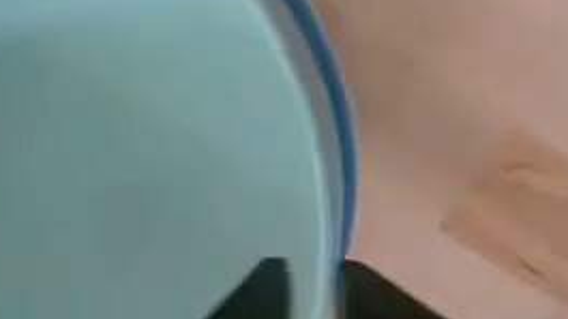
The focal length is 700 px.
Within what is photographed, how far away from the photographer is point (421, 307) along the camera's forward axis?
86mm

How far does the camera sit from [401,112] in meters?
0.234

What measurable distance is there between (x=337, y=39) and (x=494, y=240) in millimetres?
86

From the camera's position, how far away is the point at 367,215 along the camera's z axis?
244 millimetres

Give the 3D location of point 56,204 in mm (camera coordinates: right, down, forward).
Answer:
(-61, 12, 182)

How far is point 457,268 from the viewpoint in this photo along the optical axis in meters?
0.243

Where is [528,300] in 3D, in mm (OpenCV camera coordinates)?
(84, 49, 242)

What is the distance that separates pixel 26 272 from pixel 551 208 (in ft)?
0.545

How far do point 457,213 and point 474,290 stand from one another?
0.029 meters

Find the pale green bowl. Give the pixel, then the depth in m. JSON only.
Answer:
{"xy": [5, 142], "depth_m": 0.178}

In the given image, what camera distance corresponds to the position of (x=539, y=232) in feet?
0.775

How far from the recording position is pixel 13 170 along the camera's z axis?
0.590 feet

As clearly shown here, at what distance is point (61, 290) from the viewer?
18.0 centimetres

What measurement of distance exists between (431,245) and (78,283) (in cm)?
12.2

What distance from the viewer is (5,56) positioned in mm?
171
